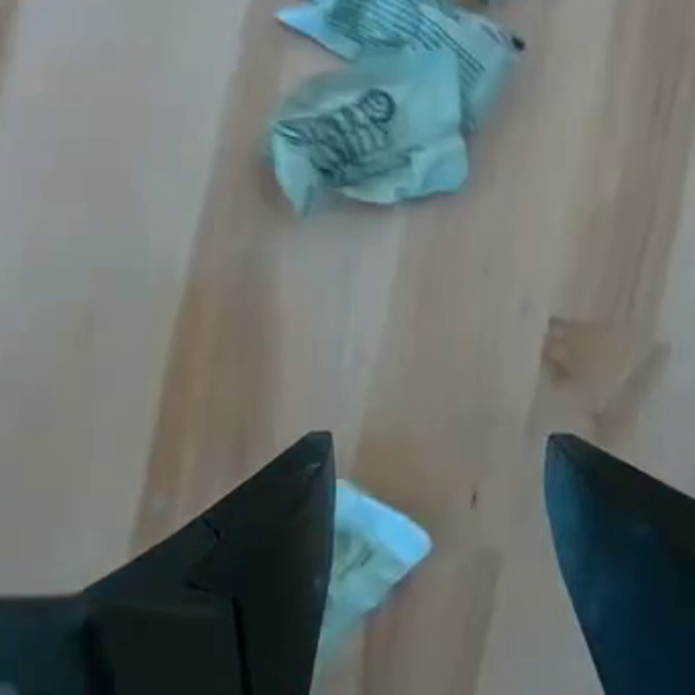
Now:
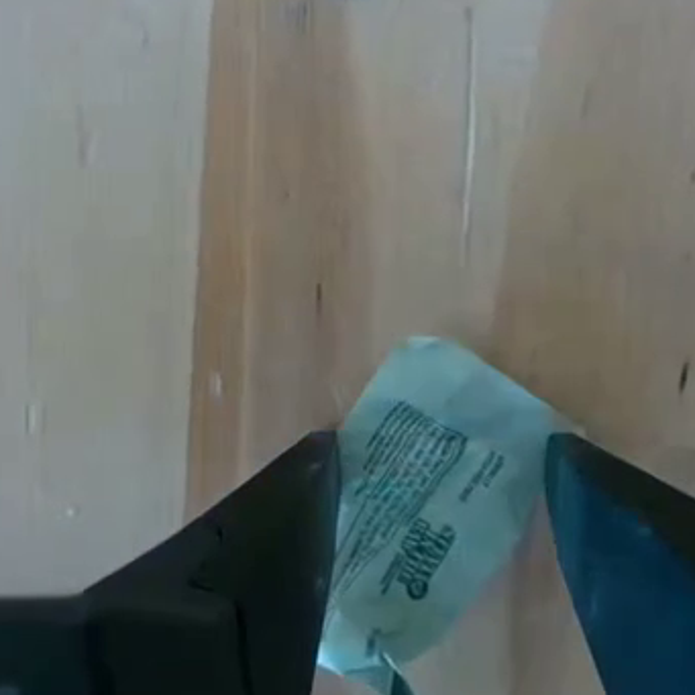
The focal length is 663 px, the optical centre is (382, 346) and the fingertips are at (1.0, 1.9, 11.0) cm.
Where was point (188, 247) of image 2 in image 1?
[152, 401]
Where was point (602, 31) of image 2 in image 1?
[426, 290]
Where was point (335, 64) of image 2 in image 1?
[266, 294]
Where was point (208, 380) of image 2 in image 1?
[153, 495]
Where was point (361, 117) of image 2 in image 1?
[280, 328]
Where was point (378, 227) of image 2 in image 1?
[285, 397]
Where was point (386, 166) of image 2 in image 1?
[293, 359]
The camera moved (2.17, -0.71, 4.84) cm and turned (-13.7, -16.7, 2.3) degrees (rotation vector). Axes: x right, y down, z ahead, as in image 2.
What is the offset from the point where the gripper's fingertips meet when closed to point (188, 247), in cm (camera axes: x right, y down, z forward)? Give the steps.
In image 1: (152, 401)
Lens distortion: small
Corrected for the turn = (152, 401) rotated by (13.7, 16.7, -2.3) degrees = (353, 247)
Shift in x = 353 - 188 = 165 px
Pixels from centre = 353 - 382 = -29 px
Depth = (focal length · move right - pixels from centre · move ahead) / shift = (663 · 2.17 - (-29) · 4.84) / 165 = (1438.71 - (-140.36)) / 165 = 1579.07 / 165 = 9.6 cm
Right of the camera = (x - centre x) · depth / focal length = (188 - 382) · 9.6 / 663 = -2.8 cm
Down from the camera = (y - centre y) · depth / focal length = (247 - 346) · 9.6 / 663 = -1.4 cm
From the fingertips = (right, down, depth) - fingertips = (-2.8, -1.4, 9.6) - (1.0, 1.9, 11.0) = (-3.8, -3.3, -1.4) cm
Between the fingers? no
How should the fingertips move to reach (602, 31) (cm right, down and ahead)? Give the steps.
In image 1: (426, 290)
Lens distortion: small
Corrected for the turn = (426, 290) rotated by (13.7, 16.7, -2.3) degrees = (633, 107)
Shift in y = 107 - 31 = 76 px
Pixels from centre = 107 - 346 = -239 px
Depth = (focal length · move down - pixels from centre · move ahead) / shift = (663 · (-0.71) - (-239) · 4.84) / 76 = (-470.73 - (-1156.76)) / 76 = 686.03 / 76 = 9.0 cm
Right of the camera = (x - centre x) · depth / focal length = (602 - 382) · 9.0 / 663 = 3.0 cm
Down from the camera = (y - centre y) · depth / focal length = (31 - 346) · 9.0 / 663 = -4.3 cm
From the fingertips = (right, down, depth) - fingertips = (3.0, -4.3, 9.0) - (1.0, 1.9, 11.0) = (2.0, -6.2, -2.0) cm
Between the fingers? no
